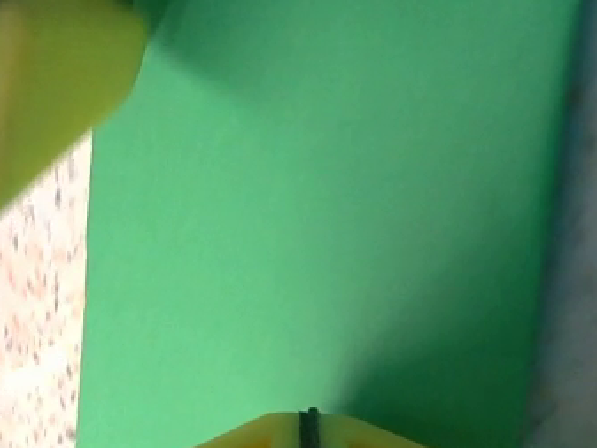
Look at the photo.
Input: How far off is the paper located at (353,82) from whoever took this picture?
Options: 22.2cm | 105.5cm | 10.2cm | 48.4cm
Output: 10.2cm
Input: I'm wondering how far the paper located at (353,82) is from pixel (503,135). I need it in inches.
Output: 1.0in
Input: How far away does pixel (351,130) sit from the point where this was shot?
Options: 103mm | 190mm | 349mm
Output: 103mm
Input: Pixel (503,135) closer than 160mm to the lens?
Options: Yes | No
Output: Yes
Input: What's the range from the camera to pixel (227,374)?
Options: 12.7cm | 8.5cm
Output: 12.7cm
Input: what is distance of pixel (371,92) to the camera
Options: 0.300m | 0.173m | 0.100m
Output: 0.100m
